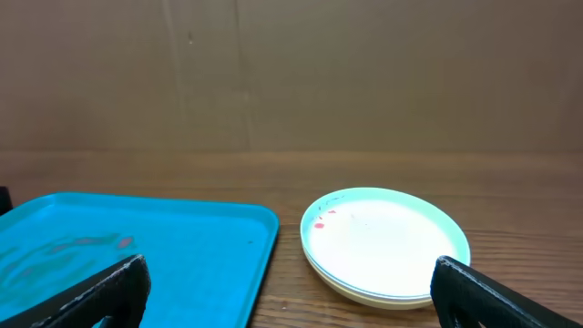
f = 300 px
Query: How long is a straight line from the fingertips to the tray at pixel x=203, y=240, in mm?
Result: 319 mm
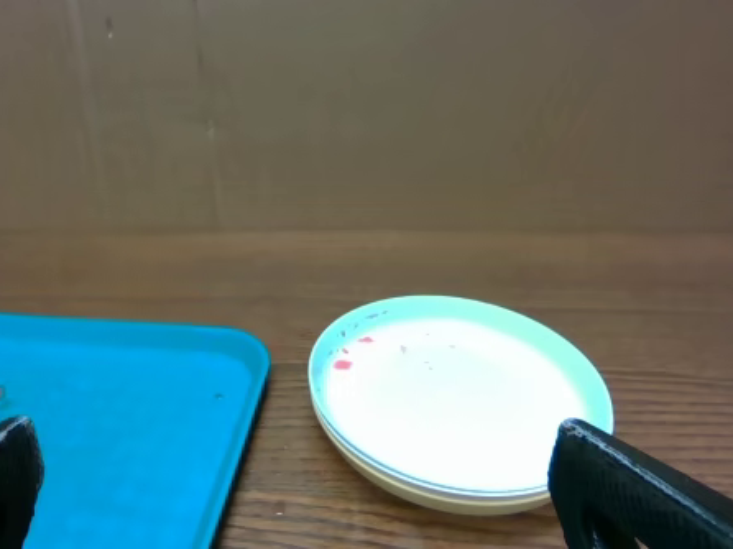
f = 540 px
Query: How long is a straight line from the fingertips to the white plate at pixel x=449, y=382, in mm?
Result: 309 mm
